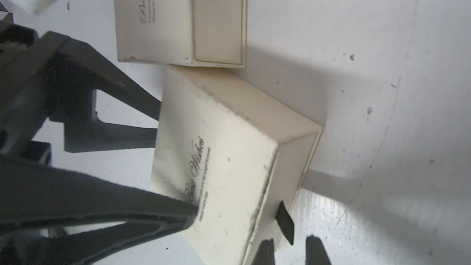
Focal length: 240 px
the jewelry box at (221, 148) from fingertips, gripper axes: 2.4 cm to the left, 2.7 cm up and 2.3 cm forward
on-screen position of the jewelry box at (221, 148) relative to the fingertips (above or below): above
